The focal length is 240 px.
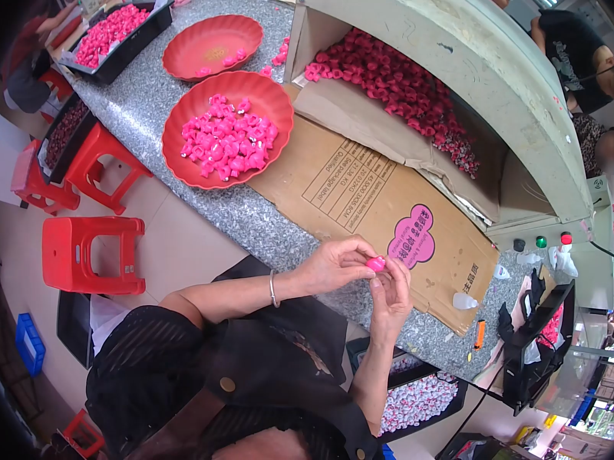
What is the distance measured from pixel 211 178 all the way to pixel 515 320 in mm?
874

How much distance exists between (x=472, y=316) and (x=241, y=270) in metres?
0.580

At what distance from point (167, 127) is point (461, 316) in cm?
72.8

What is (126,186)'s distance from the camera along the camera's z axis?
986 mm

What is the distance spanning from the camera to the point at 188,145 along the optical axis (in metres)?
0.385

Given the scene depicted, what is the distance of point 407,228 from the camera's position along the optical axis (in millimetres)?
432

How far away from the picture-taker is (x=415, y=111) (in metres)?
0.432

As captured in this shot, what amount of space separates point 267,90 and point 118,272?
3.448ft

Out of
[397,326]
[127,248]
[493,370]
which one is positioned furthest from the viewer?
[127,248]

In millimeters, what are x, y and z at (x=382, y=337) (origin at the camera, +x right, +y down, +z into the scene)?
(108, 159, 308)

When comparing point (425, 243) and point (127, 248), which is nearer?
point (425, 243)

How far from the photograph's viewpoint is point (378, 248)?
0.422 metres

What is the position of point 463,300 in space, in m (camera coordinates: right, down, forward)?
(0.315, 0.146, 0.388)

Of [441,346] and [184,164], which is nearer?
[184,164]

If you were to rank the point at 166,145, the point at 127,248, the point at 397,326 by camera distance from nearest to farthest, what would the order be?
1. the point at 397,326
2. the point at 166,145
3. the point at 127,248

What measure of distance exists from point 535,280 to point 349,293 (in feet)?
2.089

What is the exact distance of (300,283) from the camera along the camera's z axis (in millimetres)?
332

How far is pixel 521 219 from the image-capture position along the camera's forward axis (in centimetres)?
33.1

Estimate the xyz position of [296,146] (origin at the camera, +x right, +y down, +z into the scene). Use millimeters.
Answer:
(-21, -155, 422)

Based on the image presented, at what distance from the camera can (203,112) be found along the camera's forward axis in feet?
1.344

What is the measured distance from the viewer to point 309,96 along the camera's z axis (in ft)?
1.384

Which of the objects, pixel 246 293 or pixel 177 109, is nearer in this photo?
pixel 246 293

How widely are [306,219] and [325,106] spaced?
0.755 feet
